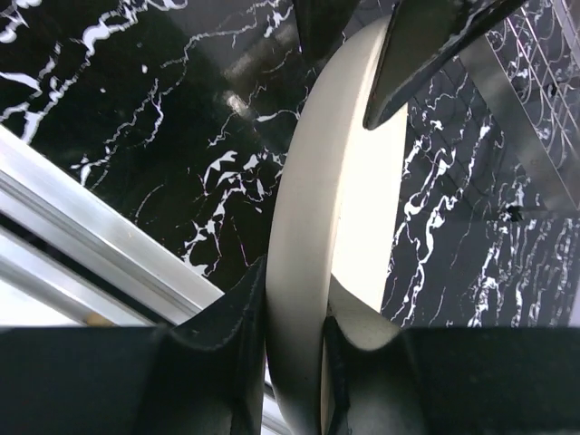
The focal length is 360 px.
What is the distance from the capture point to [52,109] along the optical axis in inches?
7.80

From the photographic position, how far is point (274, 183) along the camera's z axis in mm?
278

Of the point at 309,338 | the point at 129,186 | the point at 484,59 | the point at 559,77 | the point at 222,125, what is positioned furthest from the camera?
the point at 559,77

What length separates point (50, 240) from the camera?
0.197 m

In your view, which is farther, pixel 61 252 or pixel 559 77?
pixel 559 77

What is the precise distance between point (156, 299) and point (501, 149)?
475 millimetres

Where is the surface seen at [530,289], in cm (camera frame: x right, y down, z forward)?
(35.1, 10.1, 52.0)

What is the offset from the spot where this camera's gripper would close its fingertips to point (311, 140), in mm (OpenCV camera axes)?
(7, -42, -48)

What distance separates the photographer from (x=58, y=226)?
0.199 m

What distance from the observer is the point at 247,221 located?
26.5 cm

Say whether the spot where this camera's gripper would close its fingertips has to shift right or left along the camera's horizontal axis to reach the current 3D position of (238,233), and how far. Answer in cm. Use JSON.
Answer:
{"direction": "left", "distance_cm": 3.8}

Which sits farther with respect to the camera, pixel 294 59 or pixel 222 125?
pixel 294 59

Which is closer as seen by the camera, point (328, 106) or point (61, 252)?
point (328, 106)

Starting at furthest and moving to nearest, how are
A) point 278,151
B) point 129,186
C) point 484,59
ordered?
point 484,59, point 278,151, point 129,186

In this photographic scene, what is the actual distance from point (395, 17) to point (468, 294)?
1.300 ft

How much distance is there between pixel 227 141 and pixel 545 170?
0.366 meters

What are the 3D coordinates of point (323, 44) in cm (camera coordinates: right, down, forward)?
(1.4, -8.5, 16.9)

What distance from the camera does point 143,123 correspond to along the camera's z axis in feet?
0.739

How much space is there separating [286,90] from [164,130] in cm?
10.7

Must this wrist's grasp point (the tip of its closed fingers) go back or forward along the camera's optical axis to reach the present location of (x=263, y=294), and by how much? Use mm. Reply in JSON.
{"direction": "back", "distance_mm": 43}

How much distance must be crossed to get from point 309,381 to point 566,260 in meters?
0.676

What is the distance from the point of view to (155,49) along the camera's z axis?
9.07 inches

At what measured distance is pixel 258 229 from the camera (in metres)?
0.270

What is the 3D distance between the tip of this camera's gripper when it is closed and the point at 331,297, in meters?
0.050

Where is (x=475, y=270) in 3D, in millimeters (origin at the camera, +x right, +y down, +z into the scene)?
(225, 61, 436)

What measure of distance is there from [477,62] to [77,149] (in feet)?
1.142

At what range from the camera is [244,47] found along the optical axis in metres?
0.267
